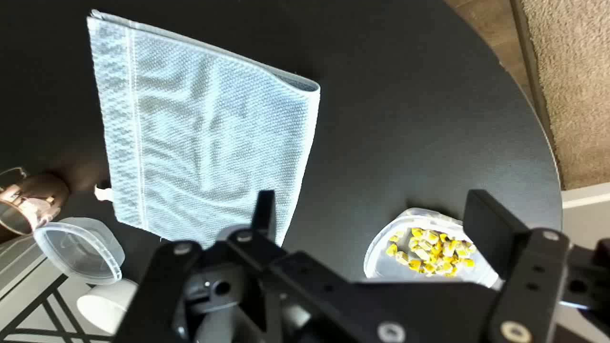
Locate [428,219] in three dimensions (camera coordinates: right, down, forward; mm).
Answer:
(164, 63, 472)

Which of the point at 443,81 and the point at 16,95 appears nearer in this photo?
the point at 443,81

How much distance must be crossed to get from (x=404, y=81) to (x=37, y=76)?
0.572m

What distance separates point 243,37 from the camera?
1.452 ft

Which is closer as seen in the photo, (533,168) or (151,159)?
(533,168)

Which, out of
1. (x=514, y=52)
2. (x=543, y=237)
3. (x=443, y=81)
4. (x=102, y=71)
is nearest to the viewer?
(x=543, y=237)

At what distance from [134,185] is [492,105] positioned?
1.955ft

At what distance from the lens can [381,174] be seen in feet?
1.649

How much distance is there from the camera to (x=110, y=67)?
1.698ft

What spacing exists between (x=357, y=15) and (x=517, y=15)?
38.43 inches

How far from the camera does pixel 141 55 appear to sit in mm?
492

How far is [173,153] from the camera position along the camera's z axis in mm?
579

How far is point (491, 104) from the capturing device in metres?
0.414

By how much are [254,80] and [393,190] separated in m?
0.252

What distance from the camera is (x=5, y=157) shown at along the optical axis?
2.299ft

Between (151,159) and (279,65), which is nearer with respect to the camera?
(279,65)

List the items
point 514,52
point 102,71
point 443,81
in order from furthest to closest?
point 514,52 → point 102,71 → point 443,81

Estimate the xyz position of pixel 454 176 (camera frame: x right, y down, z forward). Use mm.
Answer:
(201, 5, 478)

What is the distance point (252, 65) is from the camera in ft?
1.485

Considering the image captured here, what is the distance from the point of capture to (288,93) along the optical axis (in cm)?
45.8

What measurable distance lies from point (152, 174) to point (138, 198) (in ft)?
0.263

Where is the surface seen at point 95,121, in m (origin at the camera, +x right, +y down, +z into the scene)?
(-0.354, -0.086, 0.587)

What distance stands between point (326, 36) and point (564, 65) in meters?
1.113
